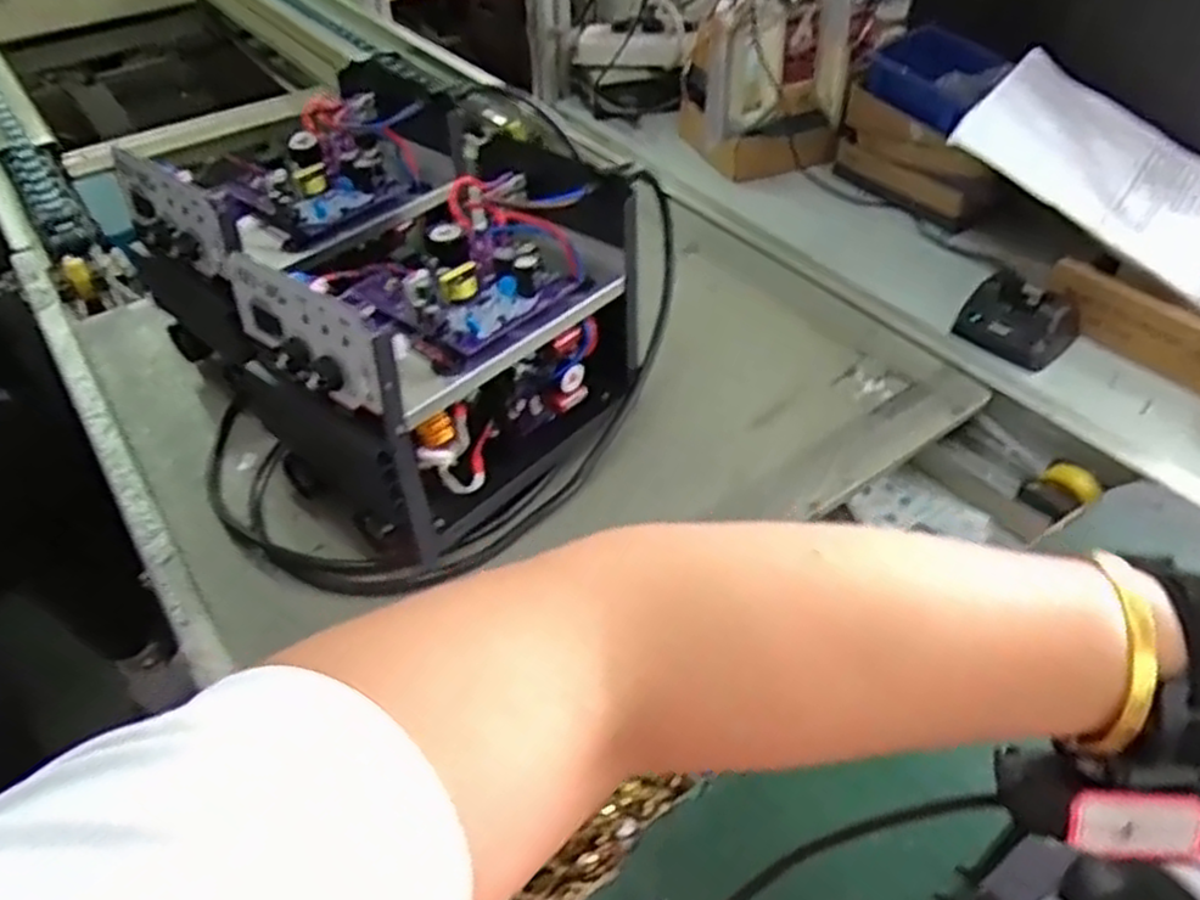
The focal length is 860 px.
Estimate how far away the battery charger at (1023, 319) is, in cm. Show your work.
Opposite edges: (970, 295), (1069, 347)
Real size ≈ 9.7 cm
Apparent size = √((1069 - 970)² + (347 - 295)²) = 112 px
Distance from the camera = focal length · real size / apparent size = 860 · 9.7 / 112 = 74.5 cm
